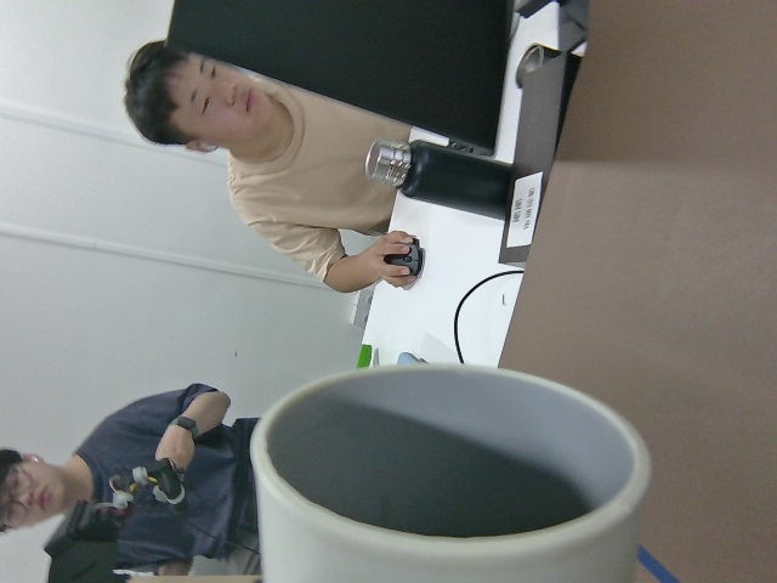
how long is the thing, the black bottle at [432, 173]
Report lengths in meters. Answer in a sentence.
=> The true length of the black bottle at [432, 173], not its pixel size, is 0.17 m.
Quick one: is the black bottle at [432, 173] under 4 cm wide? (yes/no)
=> no
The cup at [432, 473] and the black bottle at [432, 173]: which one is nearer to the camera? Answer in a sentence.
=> Checking the cup at [432, 473] against the black bottle at [432, 173], the one with less depth is the cup.
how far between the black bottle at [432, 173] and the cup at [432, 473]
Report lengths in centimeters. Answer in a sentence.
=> The vector from the black bottle at [432, 173] to the cup at [432, 473] has a length of 51 cm.
